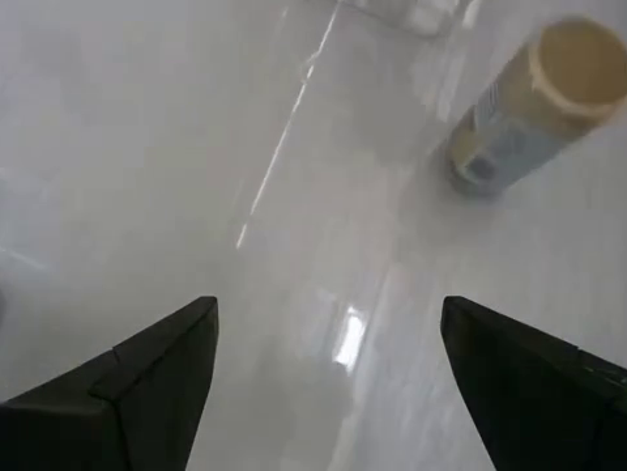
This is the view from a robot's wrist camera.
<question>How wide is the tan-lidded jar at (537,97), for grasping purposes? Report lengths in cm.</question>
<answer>5.3 centimeters.</answer>
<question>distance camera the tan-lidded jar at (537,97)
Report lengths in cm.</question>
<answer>21.0 centimeters.</answer>
